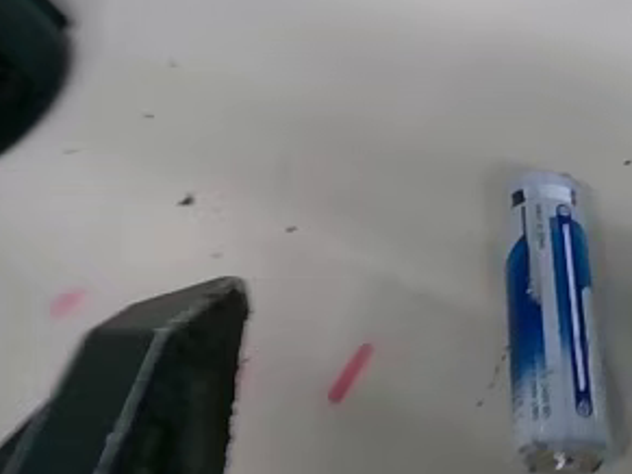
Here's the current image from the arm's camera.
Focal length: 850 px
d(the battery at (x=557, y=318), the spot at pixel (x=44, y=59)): 12.8 centimeters
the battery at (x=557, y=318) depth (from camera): 12.8 centimeters
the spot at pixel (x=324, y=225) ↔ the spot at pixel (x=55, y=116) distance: 7.1 centimeters
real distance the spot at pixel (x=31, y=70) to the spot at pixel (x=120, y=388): 13.9 centimeters
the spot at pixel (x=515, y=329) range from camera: 13.2 centimeters
